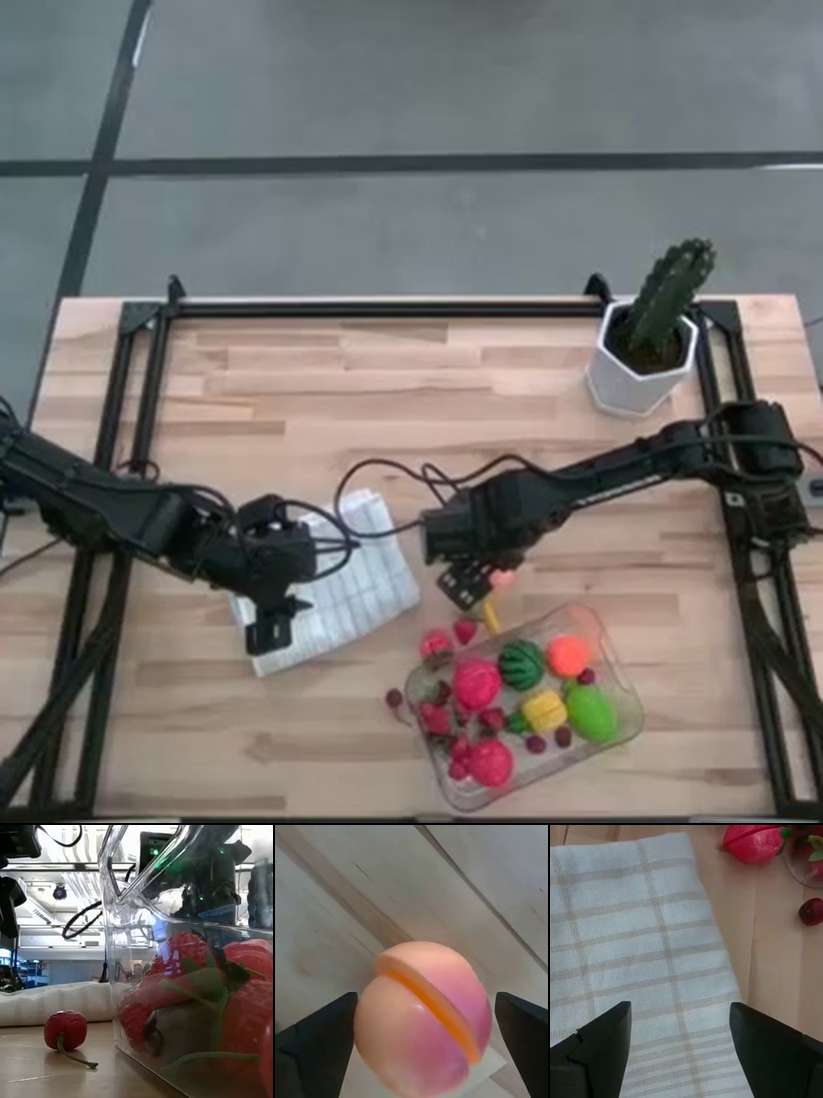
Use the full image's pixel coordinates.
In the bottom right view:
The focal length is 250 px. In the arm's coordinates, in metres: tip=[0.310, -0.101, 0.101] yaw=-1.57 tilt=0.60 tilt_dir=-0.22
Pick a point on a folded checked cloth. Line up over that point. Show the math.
Folded checked cloth: pixel (593, 949)
Where the gripper would land: (657, 1019)
Error right in the image ≈ -0.046 m
Error up in the image ≈ 0.048 m
Image right, in the arm's axes = (cos(yaw), sin(yaw)) = (cos(-1.57), sin(-1.57)) = (0.001, -1.000)
Image up, in the arm's axes = (-sin(yaw), cos(yaw)) = (1.000, 0.001)
Move = error right × image right + error up × image up = -0.046 × (0.001, -1.000) + 0.048 × (1.000, 0.001) = (0.048, 0.046) m
Target = tip + move = (0.310, -0.101) + (0.048, 0.046) = (0.358, -0.055) m
Distance to move = √(0.048² + 0.046²) = 0.066 m
Lined up before the move (within 0.02 m)? 0.066 ≥ 0.02, so no
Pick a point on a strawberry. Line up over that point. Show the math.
Strawberry: pixel (755, 841)
Where the gripper would land: (657, 1019)
Error right in the image ≈ 0.077 m
Error up in the image ≈ 0.140 m
Image right, in the arm's axes = (cos(yaw), sin(yaw)) = (cos(-1.57), sin(-1.57)) = (0.001, -1.000)
Image up, in the arm's axes = (-sin(yaw), cos(yaw)) = (1.000, 0.001)
Move = error right × image right + error up × image up = 0.077 × (0.001, -1.000) + 0.140 × (1.000, 0.001) = (0.140, -0.077) m
Target = tip + move = (0.310, -0.101) + (0.140, -0.077) = (0.450, -0.178) m
Distance to move = √(0.140² + (-0.077)²) = 0.160 m
Lined up before the move (within 0.02 m)? 0.160 ≥ 0.02, so no
